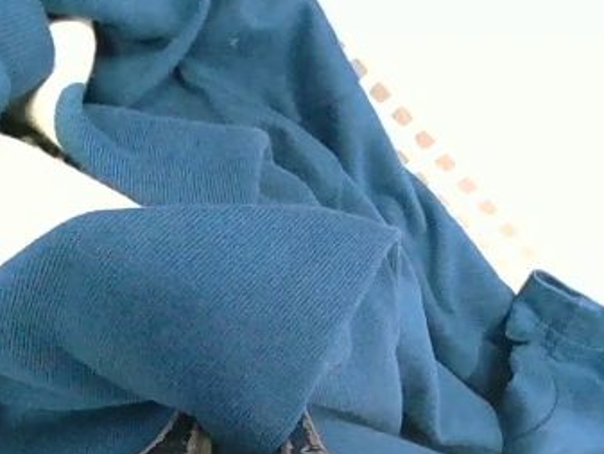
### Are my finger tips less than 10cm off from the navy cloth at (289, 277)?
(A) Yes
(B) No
A

